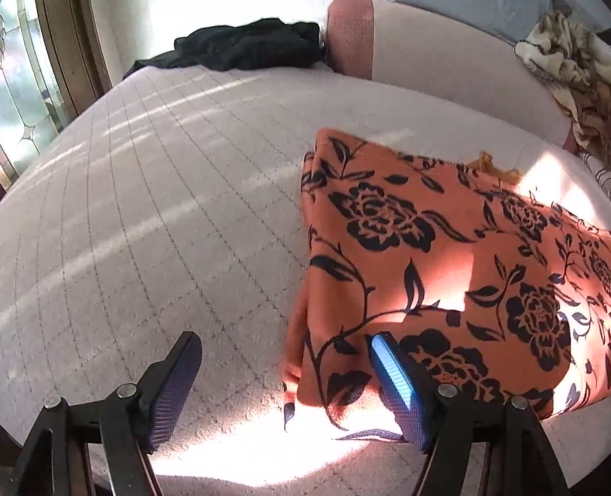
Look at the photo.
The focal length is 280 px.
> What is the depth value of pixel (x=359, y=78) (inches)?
19.8
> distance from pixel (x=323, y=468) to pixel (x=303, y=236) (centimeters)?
15.7
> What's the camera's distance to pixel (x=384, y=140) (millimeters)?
317
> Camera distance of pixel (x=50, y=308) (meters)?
0.146
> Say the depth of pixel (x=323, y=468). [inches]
4.3
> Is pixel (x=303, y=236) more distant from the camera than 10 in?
No
